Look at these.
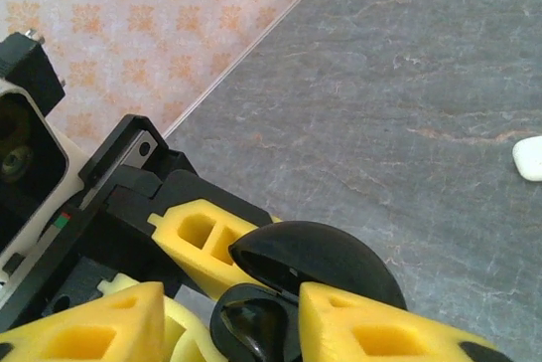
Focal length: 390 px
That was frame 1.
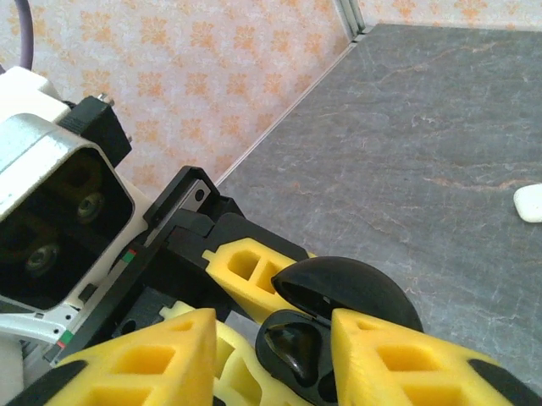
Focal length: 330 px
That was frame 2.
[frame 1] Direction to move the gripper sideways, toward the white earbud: right.
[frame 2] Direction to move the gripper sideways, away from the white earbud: left.
